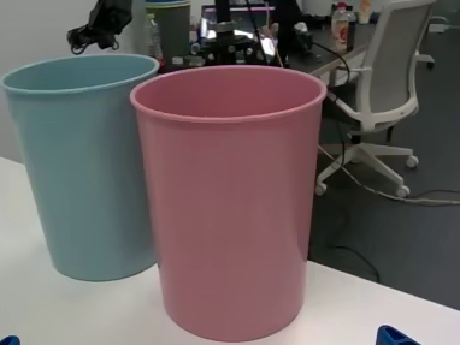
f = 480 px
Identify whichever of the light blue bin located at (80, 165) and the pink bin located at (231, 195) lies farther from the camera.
the light blue bin
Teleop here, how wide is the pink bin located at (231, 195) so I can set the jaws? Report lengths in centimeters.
approximately 14.5 cm
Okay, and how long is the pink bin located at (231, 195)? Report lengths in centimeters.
approximately 26.4 cm
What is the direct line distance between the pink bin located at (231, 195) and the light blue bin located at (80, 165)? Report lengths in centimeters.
approximately 17.5 cm
